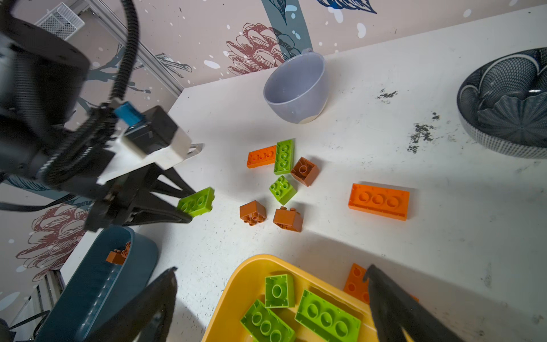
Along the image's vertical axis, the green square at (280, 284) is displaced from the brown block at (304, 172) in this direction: down.
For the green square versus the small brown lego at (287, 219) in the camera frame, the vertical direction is down.
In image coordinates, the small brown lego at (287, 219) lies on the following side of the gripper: right.
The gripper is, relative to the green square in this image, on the left.
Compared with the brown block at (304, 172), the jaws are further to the left in the image.
